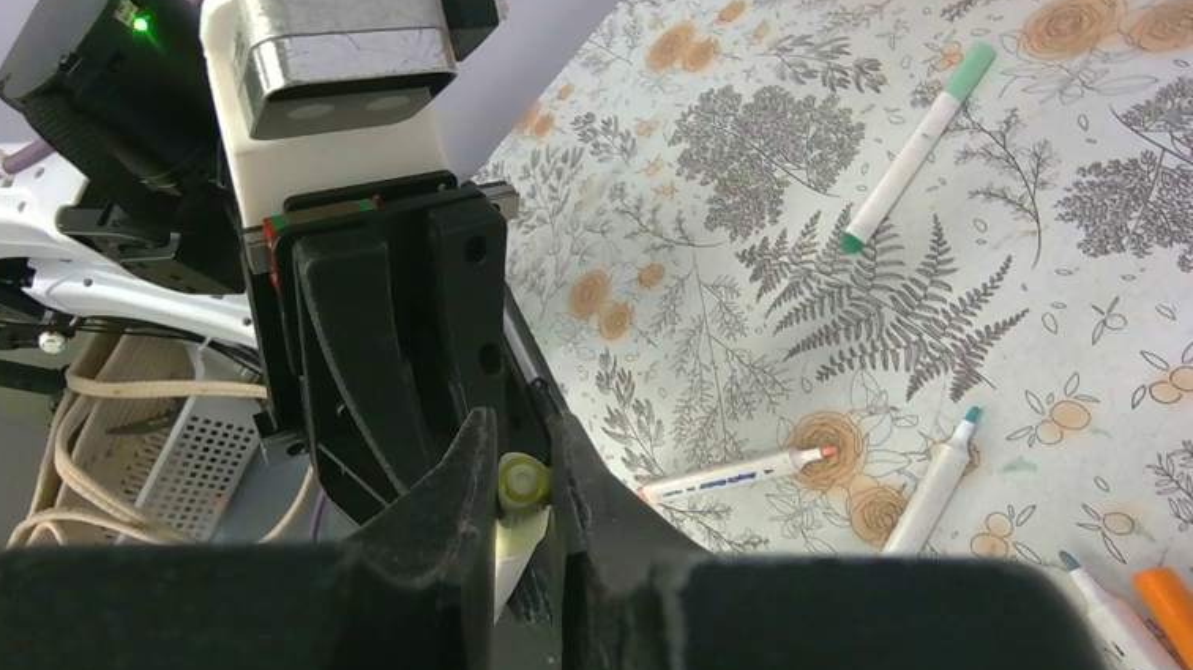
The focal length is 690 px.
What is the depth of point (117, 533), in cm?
66.8
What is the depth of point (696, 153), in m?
0.477
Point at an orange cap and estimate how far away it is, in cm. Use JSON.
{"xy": [1162, 590], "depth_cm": 22.4}
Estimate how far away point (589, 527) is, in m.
0.084
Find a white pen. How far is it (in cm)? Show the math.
Location: (958, 89)
Edges: (846, 252), (987, 46)
Apparent span = √((987 - 846)² + (252 - 46)²) = 250 px
Actual span ≈ 12.4 cm
Distance = focal length · actual span / apparent span = 690 · 12.4 / 250 = 34.2 cm
